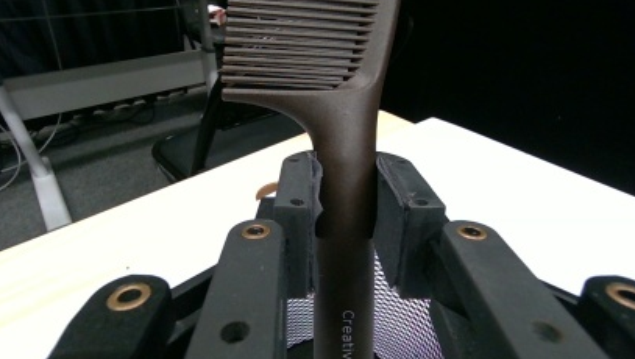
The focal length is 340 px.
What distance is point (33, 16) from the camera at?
1310 millimeters.
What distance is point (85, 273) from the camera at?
252 millimeters.
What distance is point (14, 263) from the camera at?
258 millimeters.
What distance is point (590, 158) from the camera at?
827 millimeters.
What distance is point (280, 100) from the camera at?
98 millimeters.
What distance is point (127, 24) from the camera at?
1587 millimeters.
